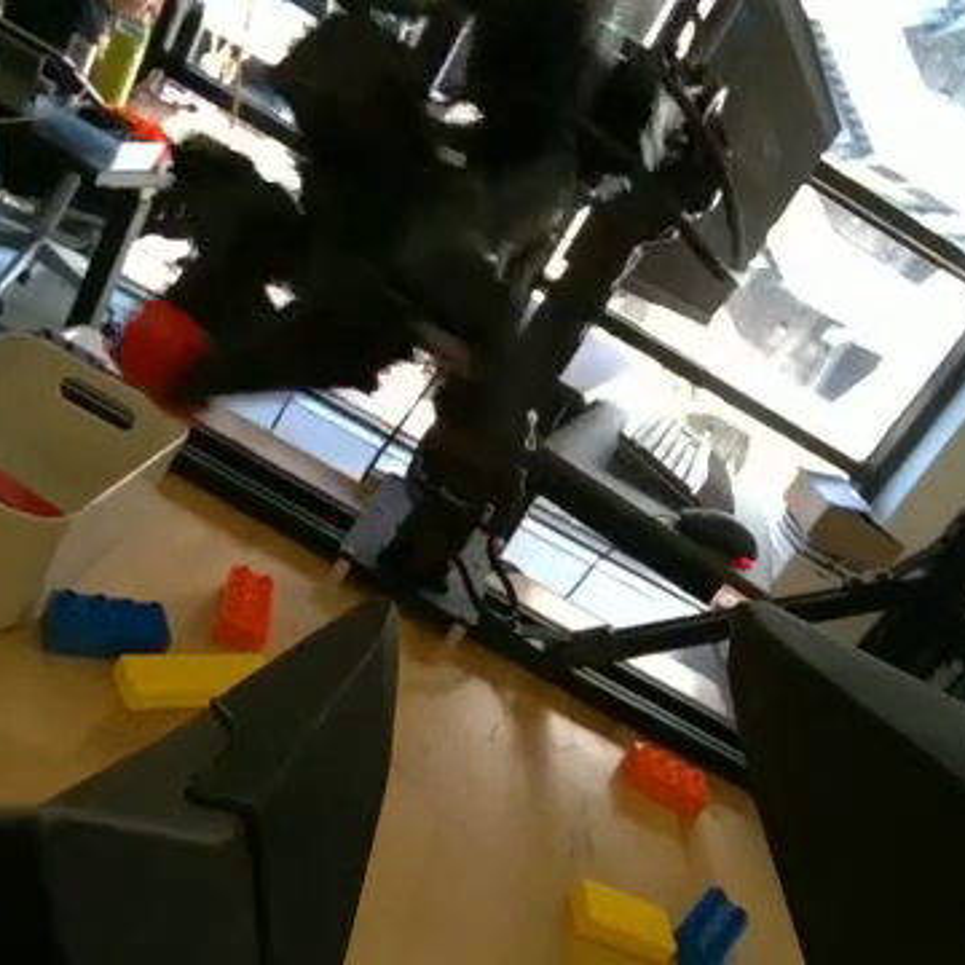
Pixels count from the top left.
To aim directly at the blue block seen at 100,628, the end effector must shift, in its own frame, down.
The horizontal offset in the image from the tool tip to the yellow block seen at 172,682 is 7.1 inches left.
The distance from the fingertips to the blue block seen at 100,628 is 17.2 inches.
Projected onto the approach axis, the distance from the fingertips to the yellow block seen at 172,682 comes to 12.6 inches.
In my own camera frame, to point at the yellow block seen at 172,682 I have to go down.
